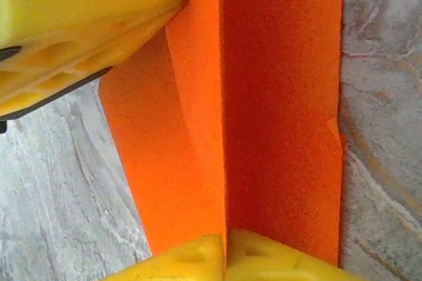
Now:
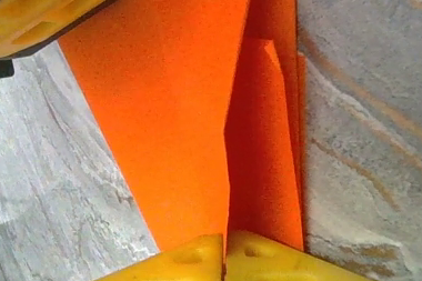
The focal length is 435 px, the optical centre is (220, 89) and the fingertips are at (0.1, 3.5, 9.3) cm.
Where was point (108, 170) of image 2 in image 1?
[129, 229]
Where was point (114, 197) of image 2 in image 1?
[131, 258]
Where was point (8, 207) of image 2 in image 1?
[10, 246]
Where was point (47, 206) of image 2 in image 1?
[54, 253]
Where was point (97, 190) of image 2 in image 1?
[113, 247]
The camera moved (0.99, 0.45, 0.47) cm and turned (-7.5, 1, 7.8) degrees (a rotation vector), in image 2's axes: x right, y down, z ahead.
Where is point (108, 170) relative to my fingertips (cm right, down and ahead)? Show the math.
Same point in image 1: (129, 229)
Lens distortion: small
Corrected for the turn = (129, 229) rotated by (7.5, -1, -7.8) degrees = (140, 180)
Shift in x = 140 - 108 = 32 px
Pixels from centre = 140 - 220 = -80 px
Depth = (focal length * move right - pixels from centre * move ahead) / shift = (435 * 0.99 - (-80) * 0.47) / 32 = (430.65 - (-37.6)) / 32 = 468.25 / 32 = 14.6 cm
Right of the camera = (x - centre x) * depth / focal length = (108 - 220) * 14.6 / 435 = -3.8 cm
Down from the camera = (y - centre y) * depth / focal length = (170 - 89) * 14.6 / 435 = 2.7 cm
From the fingertips = (right, down, depth) - fingertips = (-3.8, 2.7, 14.6) - (0.1, 3.5, 9.3) = (-3.9, -0.8, 5.3) cm
Is that point where the fingertips would close? no
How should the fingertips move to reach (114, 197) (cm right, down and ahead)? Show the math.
Same point in image 1: (131, 258)
Lens distortion: small
Corrected for the turn = (131, 258) rotated by (7.5, -1, -7.8) degrees = (146, 206)
Shift in x = 146 - 114 = 32 px
Pixels from centre = 146 - 220 = -74 px
Depth = (focal length * move right - pixels from centre * move ahead) / shift = (435 * 0.99 - (-74) * 0.47) / 32 = (430.65 - (-34.78)) / 32 = 465.43 / 32 = 14.5 cm
Right of the camera = (x - centre x) * depth / focal length = (114 - 220) * 14.5 / 435 = -3.5 cm
Down from the camera = (y - centre y) * depth / focal length = (197 - 89) * 14.5 / 435 = 3.6 cm
From the fingertips = (right, down, depth) - fingertips = (-3.5, 3.6, 14.5) - (0.1, 3.5, 9.3) = (-3.6, 0.1, 5.2) cm
Is that point where the fingertips would close? no
